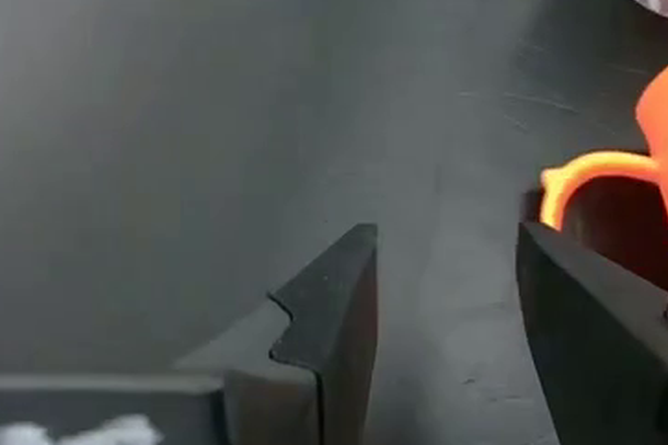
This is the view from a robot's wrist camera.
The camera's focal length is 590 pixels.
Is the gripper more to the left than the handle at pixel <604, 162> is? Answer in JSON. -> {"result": true}
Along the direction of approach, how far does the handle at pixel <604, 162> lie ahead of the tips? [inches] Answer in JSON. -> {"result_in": 2.3}
